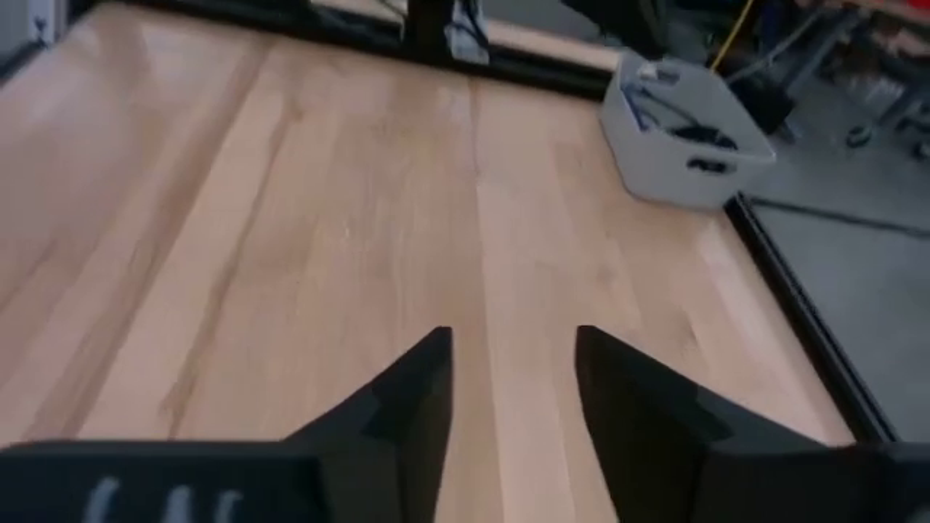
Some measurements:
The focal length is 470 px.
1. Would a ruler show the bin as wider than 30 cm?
nope
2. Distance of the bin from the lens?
48.1 cm.
